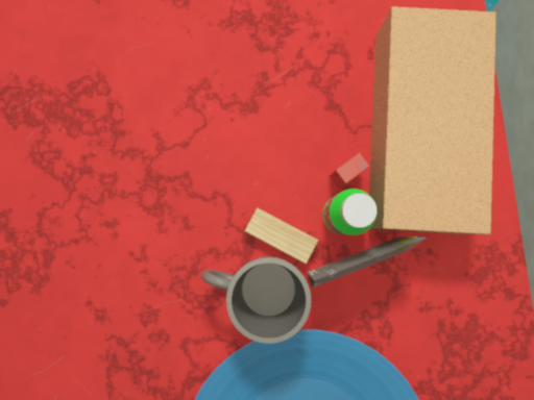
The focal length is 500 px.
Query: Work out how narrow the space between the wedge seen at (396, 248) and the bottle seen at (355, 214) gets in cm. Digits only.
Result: 2.2
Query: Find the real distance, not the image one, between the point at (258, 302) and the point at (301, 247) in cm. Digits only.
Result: 7.7
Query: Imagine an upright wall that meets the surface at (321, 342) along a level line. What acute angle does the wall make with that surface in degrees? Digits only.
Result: 70
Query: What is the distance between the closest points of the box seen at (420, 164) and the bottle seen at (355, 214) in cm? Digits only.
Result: 0.5
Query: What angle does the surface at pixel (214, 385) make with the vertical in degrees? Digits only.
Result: 70
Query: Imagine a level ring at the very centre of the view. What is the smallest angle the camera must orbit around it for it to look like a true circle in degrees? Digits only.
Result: 4
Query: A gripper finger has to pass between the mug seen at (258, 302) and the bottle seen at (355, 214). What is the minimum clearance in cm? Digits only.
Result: 5.4
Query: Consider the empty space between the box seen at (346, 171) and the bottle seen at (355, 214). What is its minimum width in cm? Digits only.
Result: 0.7
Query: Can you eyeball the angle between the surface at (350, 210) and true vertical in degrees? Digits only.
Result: 90
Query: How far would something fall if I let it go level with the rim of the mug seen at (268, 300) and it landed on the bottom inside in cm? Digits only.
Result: 9.0
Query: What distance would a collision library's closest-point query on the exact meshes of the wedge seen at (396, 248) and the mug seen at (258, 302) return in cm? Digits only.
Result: 0.7
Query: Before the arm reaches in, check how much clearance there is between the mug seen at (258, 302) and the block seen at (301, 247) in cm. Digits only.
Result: 0.9
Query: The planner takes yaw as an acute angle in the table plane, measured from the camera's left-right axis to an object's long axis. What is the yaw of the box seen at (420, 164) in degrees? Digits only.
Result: 87
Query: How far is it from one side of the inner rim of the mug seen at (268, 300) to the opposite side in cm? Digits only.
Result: 6.7
